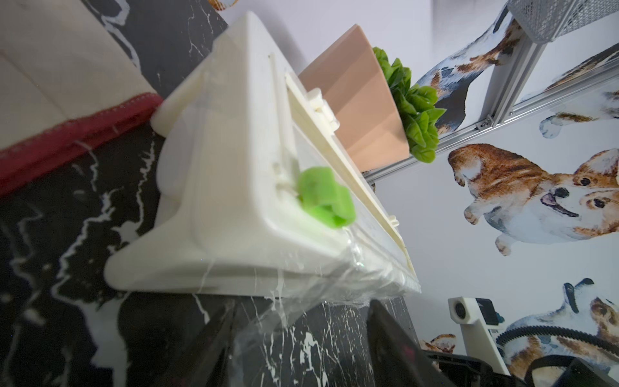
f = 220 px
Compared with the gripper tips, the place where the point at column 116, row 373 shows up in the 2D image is lower.
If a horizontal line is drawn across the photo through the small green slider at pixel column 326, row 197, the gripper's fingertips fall below it.
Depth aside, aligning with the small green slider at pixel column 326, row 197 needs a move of 0.6 cm right and 5.9 cm up.
